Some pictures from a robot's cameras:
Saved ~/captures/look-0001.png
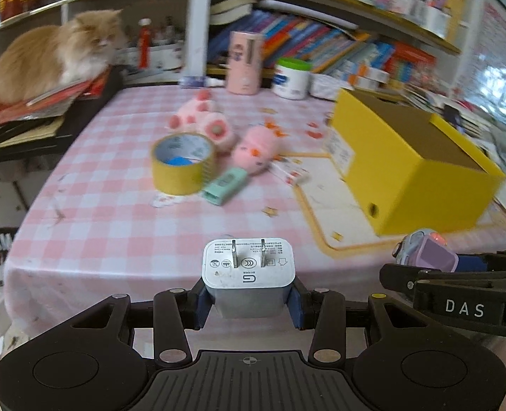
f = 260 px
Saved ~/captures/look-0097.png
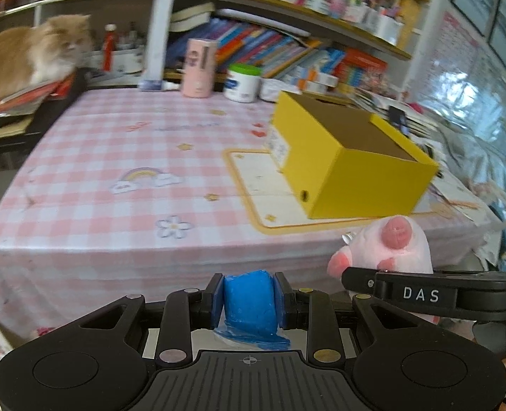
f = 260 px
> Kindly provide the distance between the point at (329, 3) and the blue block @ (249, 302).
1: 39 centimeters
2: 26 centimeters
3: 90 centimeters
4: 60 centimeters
3
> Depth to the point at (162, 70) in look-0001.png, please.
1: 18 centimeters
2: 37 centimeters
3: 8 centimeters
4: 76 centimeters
4
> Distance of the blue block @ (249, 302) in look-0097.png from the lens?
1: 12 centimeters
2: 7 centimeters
1
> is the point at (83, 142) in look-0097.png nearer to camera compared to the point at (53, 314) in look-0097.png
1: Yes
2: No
2
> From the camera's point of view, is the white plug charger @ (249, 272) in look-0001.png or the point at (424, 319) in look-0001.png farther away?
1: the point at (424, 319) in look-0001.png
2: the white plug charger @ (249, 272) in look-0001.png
2
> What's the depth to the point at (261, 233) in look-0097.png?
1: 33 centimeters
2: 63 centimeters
1
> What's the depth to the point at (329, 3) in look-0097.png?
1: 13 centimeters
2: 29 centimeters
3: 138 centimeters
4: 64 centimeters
4
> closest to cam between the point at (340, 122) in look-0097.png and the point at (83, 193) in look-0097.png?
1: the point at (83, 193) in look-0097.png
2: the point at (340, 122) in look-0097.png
1
